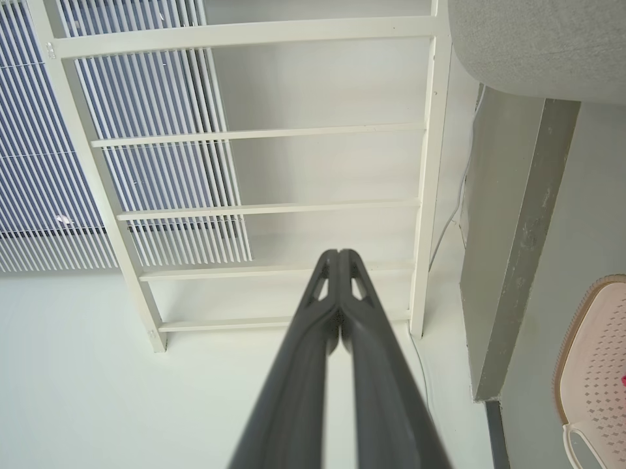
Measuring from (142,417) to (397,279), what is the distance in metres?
0.934

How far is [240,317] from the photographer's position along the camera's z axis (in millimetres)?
1087

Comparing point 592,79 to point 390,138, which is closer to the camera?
point 592,79

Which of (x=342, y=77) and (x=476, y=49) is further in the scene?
(x=342, y=77)

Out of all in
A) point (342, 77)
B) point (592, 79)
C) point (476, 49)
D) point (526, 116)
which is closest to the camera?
point (592, 79)

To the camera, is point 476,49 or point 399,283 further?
point 399,283

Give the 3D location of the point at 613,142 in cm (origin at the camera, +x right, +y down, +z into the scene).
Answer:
(51.2, -15.6, 49.7)

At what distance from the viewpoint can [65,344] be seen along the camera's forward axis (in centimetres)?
112.6

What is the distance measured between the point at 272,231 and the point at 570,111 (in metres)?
0.896

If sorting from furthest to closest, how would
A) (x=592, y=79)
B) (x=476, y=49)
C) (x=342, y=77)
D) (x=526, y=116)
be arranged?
(x=342, y=77) > (x=526, y=116) > (x=476, y=49) > (x=592, y=79)

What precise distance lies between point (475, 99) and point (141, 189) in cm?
98.3

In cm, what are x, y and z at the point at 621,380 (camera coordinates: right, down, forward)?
(48.5, 23.0, 45.7)

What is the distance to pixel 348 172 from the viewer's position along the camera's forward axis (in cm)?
106.5

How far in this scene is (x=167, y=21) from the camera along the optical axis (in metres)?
0.750

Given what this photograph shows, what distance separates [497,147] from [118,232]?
1016 millimetres

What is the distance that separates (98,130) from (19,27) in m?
0.335

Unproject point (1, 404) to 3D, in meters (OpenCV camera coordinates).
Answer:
(-1.050, 0.573, 1.072)

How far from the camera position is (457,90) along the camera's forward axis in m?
0.889

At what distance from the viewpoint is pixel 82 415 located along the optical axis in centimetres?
104.3

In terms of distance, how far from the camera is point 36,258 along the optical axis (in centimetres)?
122.3

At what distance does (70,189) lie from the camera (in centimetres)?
107.2

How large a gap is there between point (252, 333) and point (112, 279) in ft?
1.855

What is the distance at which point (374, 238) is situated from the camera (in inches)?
44.89
